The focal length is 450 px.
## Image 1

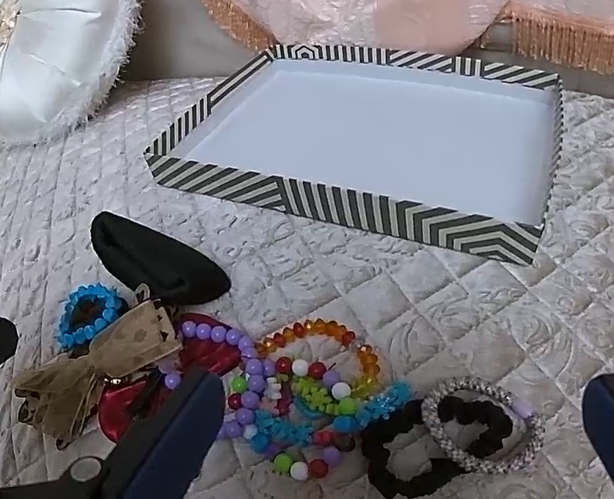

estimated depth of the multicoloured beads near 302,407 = 22.7 centimeters
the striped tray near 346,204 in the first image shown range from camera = 30.0 centimeters
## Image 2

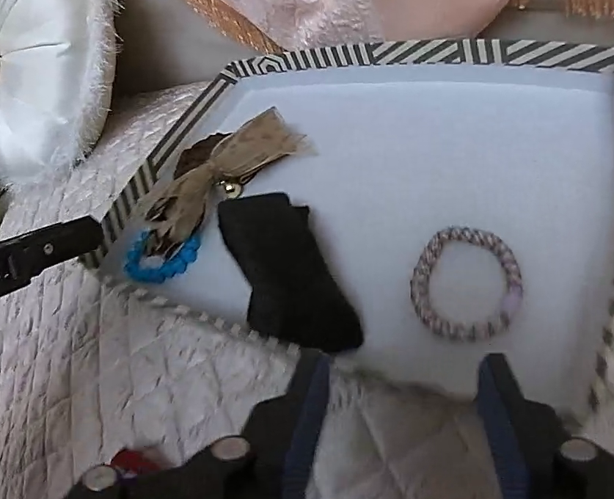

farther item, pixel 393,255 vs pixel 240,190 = Pixel 240,190
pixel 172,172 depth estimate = 36.2 centimeters
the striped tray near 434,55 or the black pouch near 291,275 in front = The black pouch
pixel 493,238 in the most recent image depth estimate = 20.3 centimeters
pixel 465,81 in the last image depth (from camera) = 29.1 centimeters
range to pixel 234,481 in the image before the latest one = 20.8 centimeters
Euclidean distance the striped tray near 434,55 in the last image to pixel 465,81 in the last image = 2.9 centimeters
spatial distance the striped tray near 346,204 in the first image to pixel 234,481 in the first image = 18.6 centimeters
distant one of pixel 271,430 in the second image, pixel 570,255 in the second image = Pixel 570,255 in the second image
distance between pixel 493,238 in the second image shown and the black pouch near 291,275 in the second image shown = 9.8 centimeters
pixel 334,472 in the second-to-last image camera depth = 20.2 centimeters
